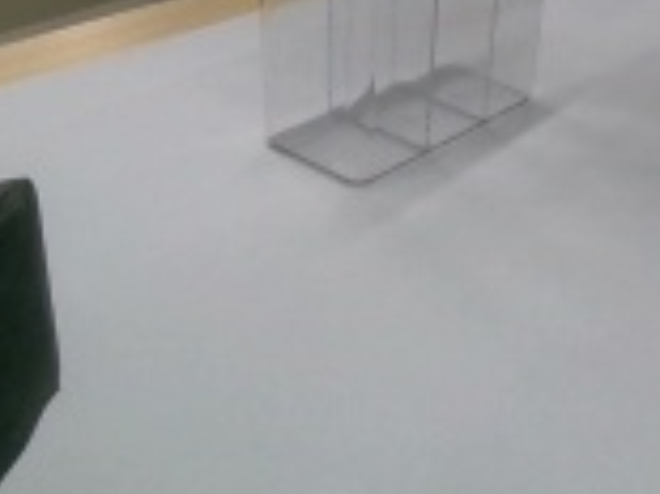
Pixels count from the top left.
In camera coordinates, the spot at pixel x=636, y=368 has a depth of 279 mm.
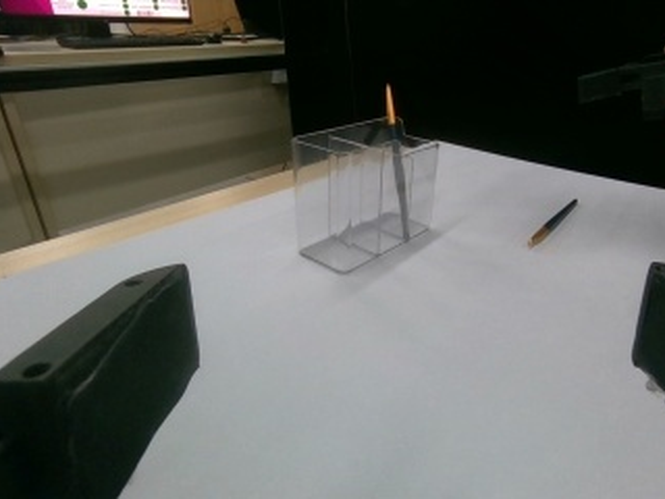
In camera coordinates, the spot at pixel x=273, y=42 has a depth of 1731 mm.
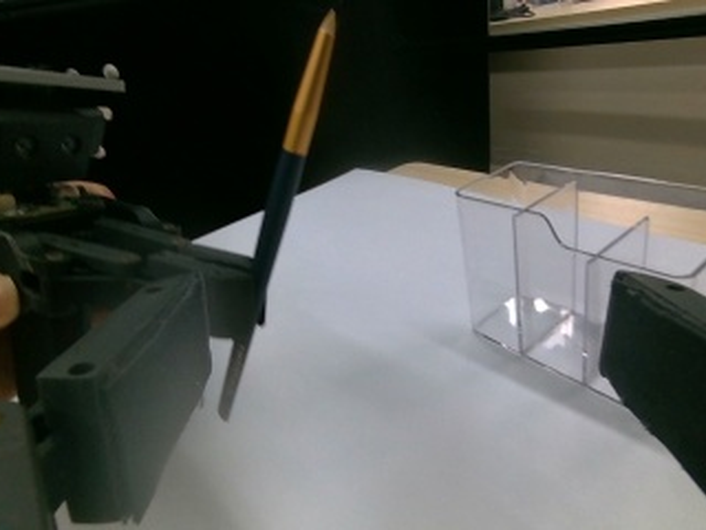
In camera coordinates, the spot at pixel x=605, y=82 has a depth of 1389 mm.
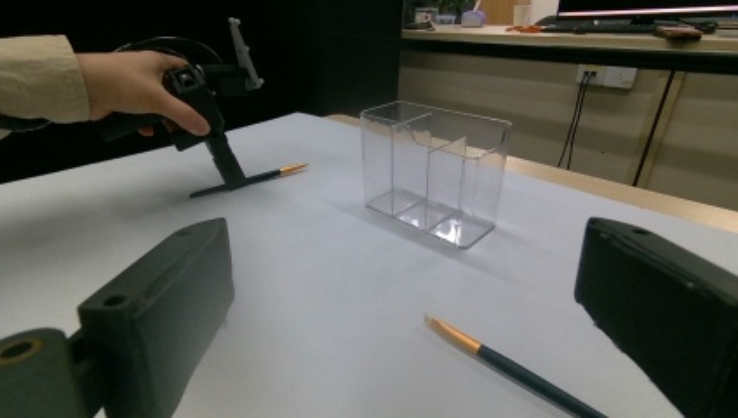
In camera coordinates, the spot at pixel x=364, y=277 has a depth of 306 mm.
